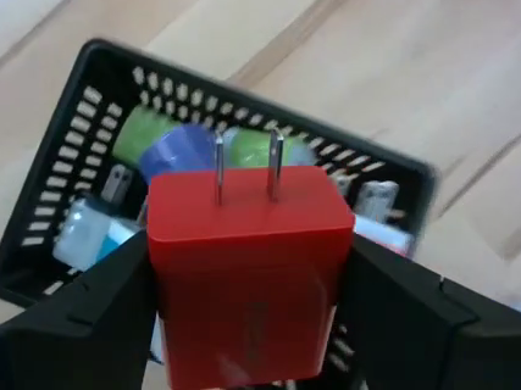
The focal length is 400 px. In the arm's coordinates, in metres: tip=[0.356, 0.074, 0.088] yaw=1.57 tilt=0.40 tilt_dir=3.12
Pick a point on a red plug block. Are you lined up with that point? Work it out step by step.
Red plug block: pixel (239, 255)
Where the gripper would land: (249, 243)
Error right in the picture ~ -0.004 m
Error up in the picture ~ 0.001 m
Picture right, in the arm's axes = (cos(yaw), sin(yaw)) = (cos(1.57), sin(1.57)) = (0.001, 1.000)
Picture up, in the arm's axes = (-sin(yaw), cos(yaw)) = (-1.000, 0.001)
Move = error right * picture right + error up * picture up = -0.004 * (0.001, 1.000) + 0.001 * (-1.000, 0.001) = (-0.001, -0.004) m
New position = tip + move = (0.356, 0.074) + (-0.001, -0.004) = (0.355, 0.070) m
Distance to move = sqrt((-0.001)**2 + (-0.004)**2) = 0.004 m
Lined up (within 0.02 m)? 0.004 < 0.02, so yes
